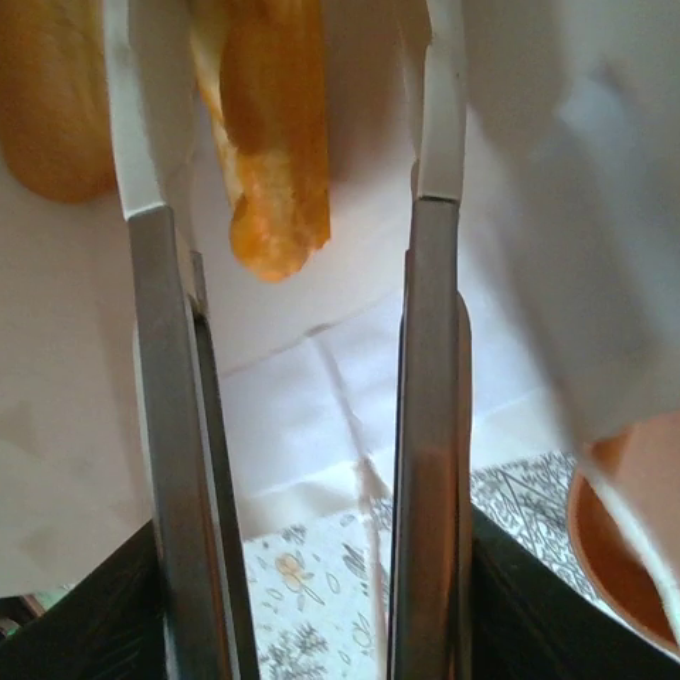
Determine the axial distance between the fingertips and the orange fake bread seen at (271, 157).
0.062 m.
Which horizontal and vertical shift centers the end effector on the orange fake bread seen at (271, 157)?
Left: 0.010 m, up: 0.053 m.
